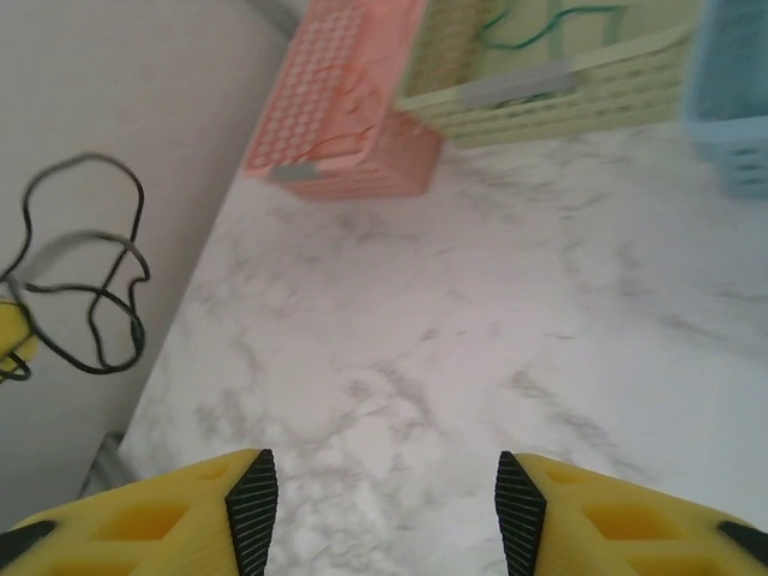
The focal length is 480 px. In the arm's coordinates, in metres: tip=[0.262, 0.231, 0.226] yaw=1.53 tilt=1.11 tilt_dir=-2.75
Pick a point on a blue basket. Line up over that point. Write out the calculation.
Blue basket: at (726, 90)
Where the gripper would land: (658, 519)
Offset right in the picture ≈ 0.093 m
Offset up in the picture ≈ 0.200 m
Picture right, in the arm's axes = (cos(yaw), sin(yaw)) = (cos(1.53), sin(1.53)) = (0.041, 0.999)
Picture up, in the arm's axes = (-sin(yaw), cos(yaw)) = (-0.999, 0.041)
Move = offset right · picture right + offset up · picture up = 0.093 · (0.041, 0.999) + 0.200 · (-0.999, 0.041) = (-0.196, 0.101) m
Goal = tip + move = (0.262, 0.231) + (-0.196, 0.101) = (0.066, 0.332) m
Length of the move = √((-0.196)² + 0.101²) = 0.220 m
Lined up before the move (within 0.02 m)? 0.220 ≥ 0.02, so no
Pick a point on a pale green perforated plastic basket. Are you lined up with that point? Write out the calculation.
Pale green perforated plastic basket: at (569, 84)
Where the gripper would land: (658, 519)
Offset right in the picture ≈ 0.026 m (measured parallel to the ground, though from here the point appears left of the landing spot)
Offset up in the picture ≈ 0.229 m
Picture right, in the arm's axes = (cos(yaw), sin(yaw)) = (cos(1.53), sin(1.53)) = (0.041, 0.999)
Picture up, in the arm's axes = (-sin(yaw), cos(yaw)) = (-0.999, 0.041)
Move = offset right · picture right + offset up · picture up = 0.026 · (0.041, 0.999) + 0.229 · (-0.999, 0.041) = (-0.228, 0.035) m
Goal = tip + move = (0.262, 0.231) + (-0.228, 0.035) = (0.034, 0.266) m
Length of the move = √((-0.228)² + 0.035²) = 0.231 m
Lined up (within 0.02 m)? 0.231 ≥ 0.02, so no
